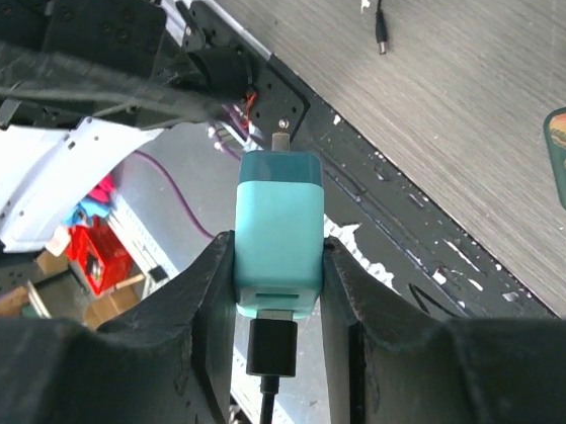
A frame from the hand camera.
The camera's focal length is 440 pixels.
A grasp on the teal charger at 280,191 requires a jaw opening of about 2.5 centimetres.
